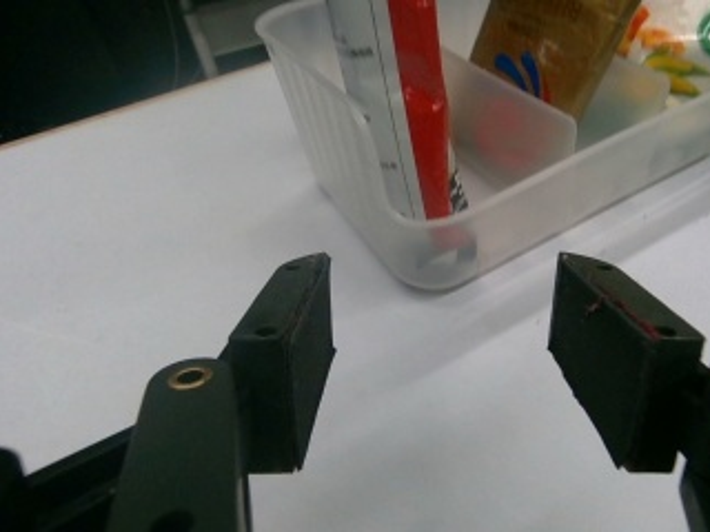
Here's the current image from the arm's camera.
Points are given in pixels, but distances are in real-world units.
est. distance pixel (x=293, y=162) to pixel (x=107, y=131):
16.3 centimeters.
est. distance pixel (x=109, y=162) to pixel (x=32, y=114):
157.9 centimeters.
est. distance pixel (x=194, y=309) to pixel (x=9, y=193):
18.9 centimeters.
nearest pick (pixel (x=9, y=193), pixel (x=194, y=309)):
Pixel (x=194, y=309).
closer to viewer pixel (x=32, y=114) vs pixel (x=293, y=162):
Pixel (x=293, y=162).
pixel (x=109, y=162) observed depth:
34.5 centimeters.
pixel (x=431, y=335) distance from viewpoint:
20.5 centimeters.
